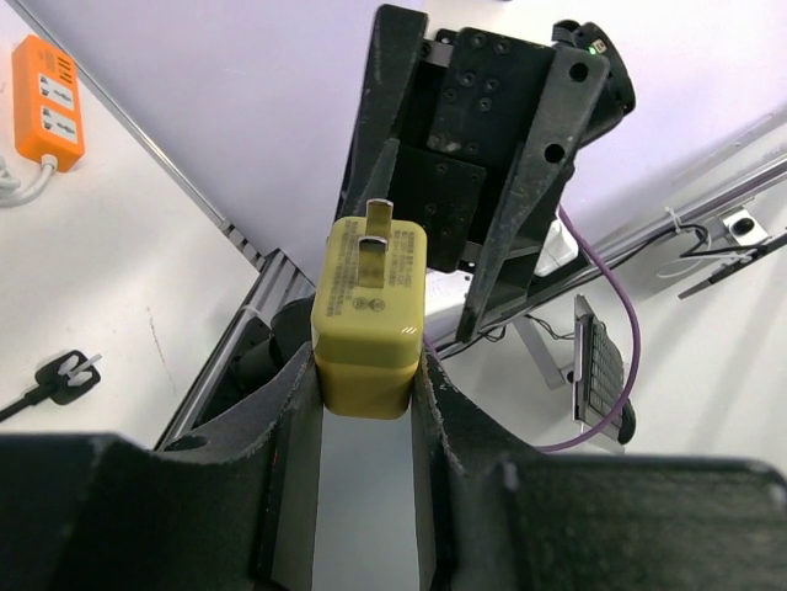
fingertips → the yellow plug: 4.1 cm
